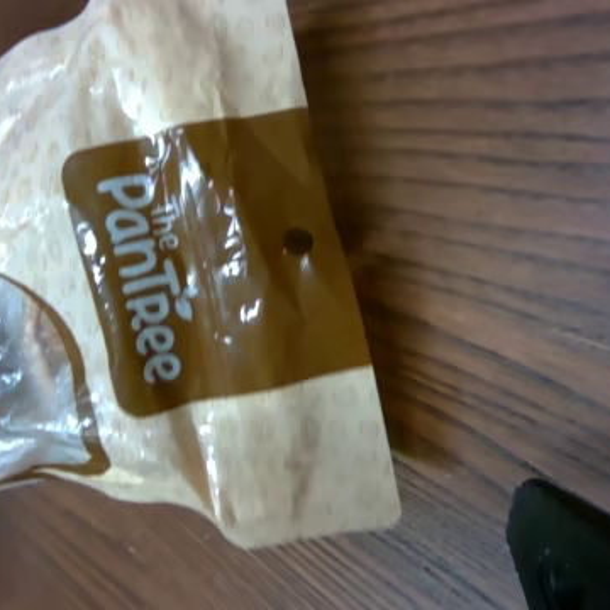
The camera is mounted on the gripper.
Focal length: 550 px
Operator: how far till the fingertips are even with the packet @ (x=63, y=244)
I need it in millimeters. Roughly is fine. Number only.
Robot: 78
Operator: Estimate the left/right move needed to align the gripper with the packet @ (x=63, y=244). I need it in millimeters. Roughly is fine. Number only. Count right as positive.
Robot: -54
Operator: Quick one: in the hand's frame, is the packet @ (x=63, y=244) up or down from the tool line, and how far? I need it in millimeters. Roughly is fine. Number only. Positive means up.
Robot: 21
